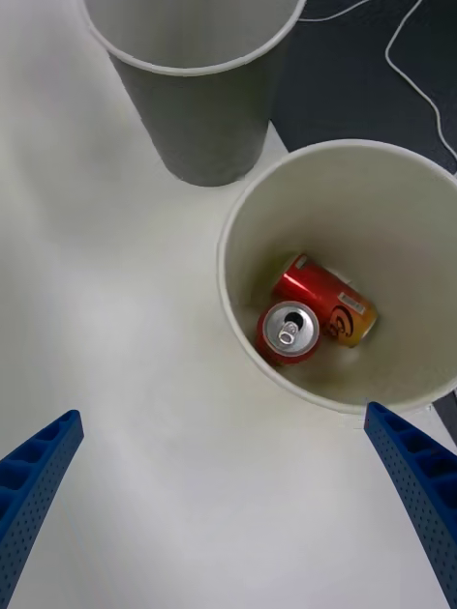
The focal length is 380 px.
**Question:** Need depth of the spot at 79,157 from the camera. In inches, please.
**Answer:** approx. 23.1 inches

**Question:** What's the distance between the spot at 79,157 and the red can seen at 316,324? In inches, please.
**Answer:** approx. 18.1 inches

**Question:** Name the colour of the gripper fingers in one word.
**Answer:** Blue

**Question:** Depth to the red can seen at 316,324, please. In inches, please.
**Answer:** approx. 14.4 inches

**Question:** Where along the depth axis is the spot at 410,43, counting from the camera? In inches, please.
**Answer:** approx. 26.2 inches

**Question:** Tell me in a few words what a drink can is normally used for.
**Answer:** Holding a beverage

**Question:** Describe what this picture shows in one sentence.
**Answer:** A blue-fingered gripper is above a white surface with two round, open containers, one of which holds two drink cans.

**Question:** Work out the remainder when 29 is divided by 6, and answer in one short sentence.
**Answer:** The remainder is 5.

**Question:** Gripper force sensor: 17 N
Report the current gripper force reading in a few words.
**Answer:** 17 newtons

